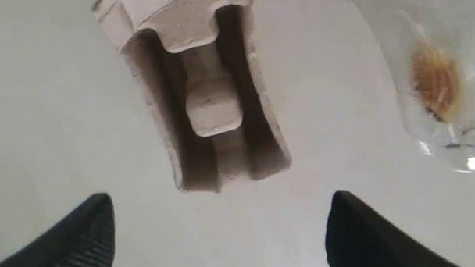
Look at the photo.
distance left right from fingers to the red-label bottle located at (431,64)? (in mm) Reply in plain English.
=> Something like 127 mm right.
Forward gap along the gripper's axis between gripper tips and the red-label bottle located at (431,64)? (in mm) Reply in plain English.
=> 128 mm from the fingertips.
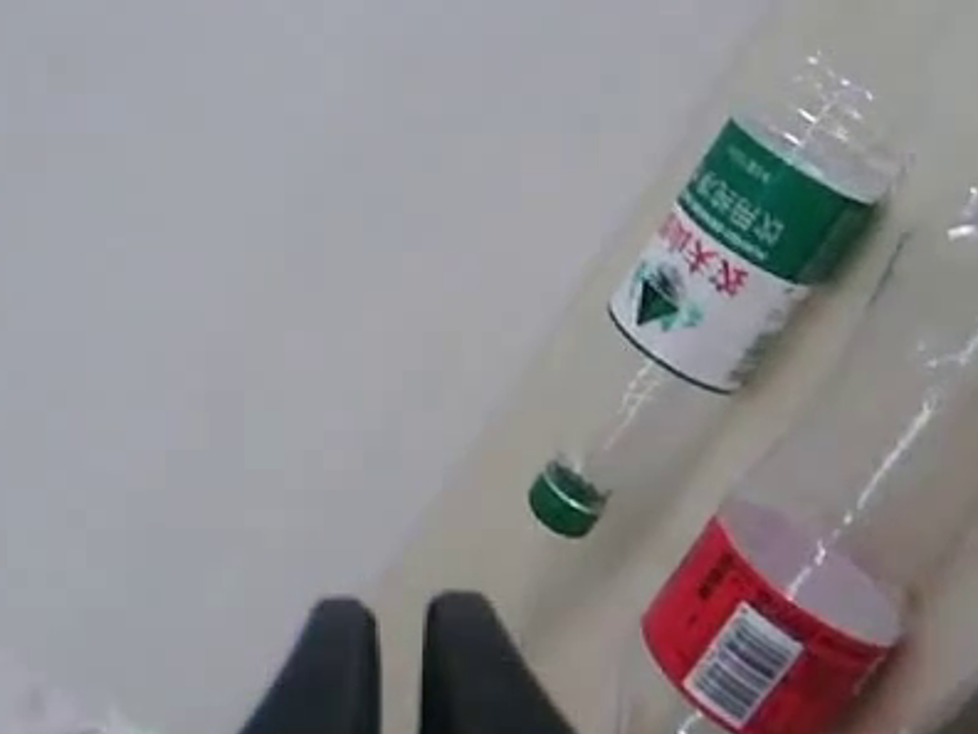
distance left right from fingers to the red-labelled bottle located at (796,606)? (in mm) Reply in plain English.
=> Something like 117 mm right.
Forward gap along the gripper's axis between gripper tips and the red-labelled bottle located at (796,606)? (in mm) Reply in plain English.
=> 202 mm from the fingertips.
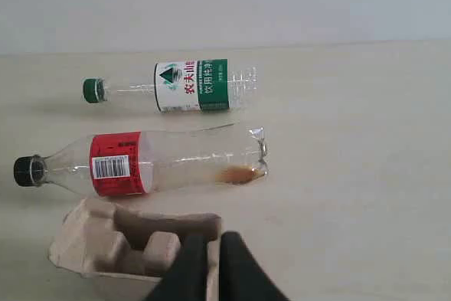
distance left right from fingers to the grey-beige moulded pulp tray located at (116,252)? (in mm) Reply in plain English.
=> Something like 71 mm left.
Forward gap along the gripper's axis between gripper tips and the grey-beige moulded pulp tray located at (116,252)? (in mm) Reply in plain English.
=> 142 mm from the fingertips.
